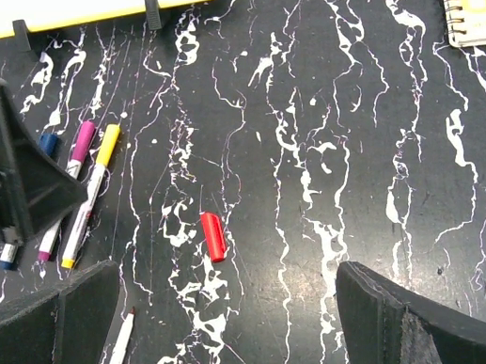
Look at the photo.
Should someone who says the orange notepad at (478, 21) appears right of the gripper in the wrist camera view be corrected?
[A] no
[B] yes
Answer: A
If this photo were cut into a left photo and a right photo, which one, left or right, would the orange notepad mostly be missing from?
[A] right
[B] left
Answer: B
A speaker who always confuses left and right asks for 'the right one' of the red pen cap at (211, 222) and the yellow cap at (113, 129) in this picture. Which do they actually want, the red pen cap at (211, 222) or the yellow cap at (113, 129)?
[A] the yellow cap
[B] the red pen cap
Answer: A
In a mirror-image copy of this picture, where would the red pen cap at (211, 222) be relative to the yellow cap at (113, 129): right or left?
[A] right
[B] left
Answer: B
